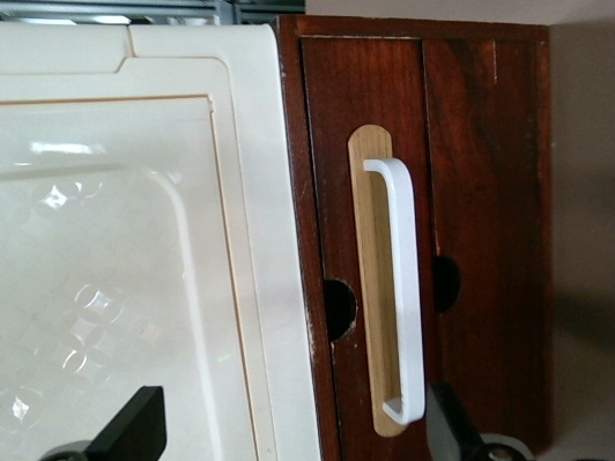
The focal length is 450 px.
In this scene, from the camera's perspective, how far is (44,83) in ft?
0.687

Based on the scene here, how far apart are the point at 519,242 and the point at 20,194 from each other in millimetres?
317

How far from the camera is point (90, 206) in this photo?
225mm

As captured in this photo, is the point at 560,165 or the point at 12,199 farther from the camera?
the point at 560,165

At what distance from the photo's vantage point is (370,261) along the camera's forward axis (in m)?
0.282

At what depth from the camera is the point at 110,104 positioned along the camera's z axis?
0.221m

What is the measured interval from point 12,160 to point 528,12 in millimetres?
351

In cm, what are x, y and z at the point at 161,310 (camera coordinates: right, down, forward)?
(-7.9, 4.3, 24.6)

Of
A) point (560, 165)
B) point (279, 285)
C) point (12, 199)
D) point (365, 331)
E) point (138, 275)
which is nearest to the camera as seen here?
point (12, 199)

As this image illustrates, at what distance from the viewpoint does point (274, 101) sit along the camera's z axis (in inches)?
9.84

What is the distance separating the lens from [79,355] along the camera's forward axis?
0.769 feet

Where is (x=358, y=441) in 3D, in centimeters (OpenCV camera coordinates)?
(3.5, 14.4, 30.4)

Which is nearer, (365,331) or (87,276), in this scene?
(87,276)

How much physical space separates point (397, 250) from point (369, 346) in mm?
76

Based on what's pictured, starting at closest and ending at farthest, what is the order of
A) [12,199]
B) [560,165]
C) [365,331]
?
[12,199] → [365,331] → [560,165]

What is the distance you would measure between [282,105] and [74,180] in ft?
0.373

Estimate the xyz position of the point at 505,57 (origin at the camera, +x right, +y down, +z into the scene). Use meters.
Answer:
(0.137, -0.119, 0.301)

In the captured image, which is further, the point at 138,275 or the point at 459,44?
the point at 459,44

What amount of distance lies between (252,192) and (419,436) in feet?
0.705

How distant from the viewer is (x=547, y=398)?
0.374 m

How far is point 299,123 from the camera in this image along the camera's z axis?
0.256m

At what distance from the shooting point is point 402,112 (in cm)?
28.0

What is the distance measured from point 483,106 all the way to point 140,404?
0.898ft
